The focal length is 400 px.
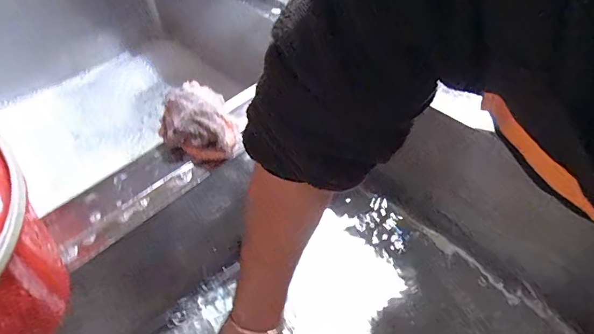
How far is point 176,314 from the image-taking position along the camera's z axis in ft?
1.51

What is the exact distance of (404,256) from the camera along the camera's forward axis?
52.0cm

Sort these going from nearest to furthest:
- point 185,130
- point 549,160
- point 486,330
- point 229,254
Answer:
1. point 549,160
2. point 185,130
3. point 486,330
4. point 229,254

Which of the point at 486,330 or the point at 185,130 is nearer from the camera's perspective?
the point at 185,130

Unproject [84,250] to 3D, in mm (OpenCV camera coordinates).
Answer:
(-197, 78, 374)

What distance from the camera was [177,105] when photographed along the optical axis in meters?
0.43

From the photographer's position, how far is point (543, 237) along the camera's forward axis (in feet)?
1.59

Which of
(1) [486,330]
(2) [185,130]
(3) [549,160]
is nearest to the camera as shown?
(3) [549,160]

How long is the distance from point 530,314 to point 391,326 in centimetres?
15.6

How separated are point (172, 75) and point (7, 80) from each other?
15.32 inches

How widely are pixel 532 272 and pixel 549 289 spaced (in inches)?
0.95

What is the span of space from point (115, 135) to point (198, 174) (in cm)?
41.7

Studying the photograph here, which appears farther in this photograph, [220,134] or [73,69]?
[73,69]

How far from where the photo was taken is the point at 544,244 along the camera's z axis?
1.580ft

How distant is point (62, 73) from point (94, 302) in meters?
0.81

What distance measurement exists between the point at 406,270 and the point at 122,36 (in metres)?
0.97

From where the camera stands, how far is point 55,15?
0.87 m

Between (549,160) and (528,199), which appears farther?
(528,199)

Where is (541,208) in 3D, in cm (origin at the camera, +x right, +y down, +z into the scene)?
(29.9, 5.0, 49.2)

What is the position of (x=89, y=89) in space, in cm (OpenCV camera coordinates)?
(-43.5, -16.3, 84.2)

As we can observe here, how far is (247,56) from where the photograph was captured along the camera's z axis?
2.967 ft

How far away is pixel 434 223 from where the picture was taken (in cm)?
52.5

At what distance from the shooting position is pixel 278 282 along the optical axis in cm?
41.5
